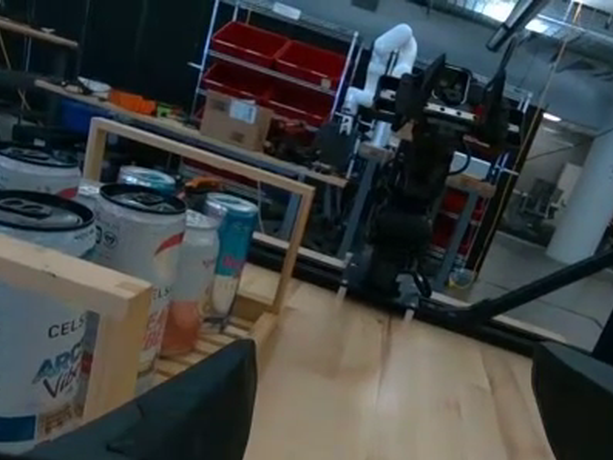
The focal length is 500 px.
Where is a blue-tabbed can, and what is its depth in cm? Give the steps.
Location: (226, 207)
Endpoints: (230, 195), (230, 312)
Apparent size = 312 − 195 = 117 px
Actual size ≈ 12.2 cm
Depth = focal length × actual size ÷ apparent size = 500 × 12.2 ÷ 117 = 52.1 cm
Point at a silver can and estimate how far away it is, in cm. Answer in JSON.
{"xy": [23, 167], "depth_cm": 31.9}
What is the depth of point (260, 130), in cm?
268.3
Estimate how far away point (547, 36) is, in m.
4.112
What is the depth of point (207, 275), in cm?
44.3
